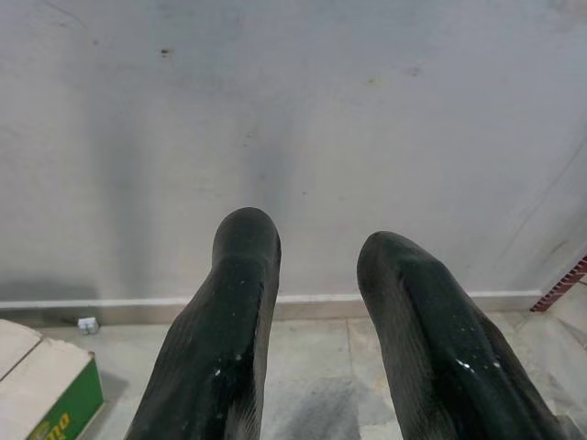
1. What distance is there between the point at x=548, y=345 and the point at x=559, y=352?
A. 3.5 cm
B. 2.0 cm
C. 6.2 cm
A.
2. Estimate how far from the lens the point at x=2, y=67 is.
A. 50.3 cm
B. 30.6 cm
A.
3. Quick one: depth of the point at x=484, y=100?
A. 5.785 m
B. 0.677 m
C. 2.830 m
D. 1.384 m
B.
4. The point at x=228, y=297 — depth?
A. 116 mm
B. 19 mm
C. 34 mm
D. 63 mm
D.
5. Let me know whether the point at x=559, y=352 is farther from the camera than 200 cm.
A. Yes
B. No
B.
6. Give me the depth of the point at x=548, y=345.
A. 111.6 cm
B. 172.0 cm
A.
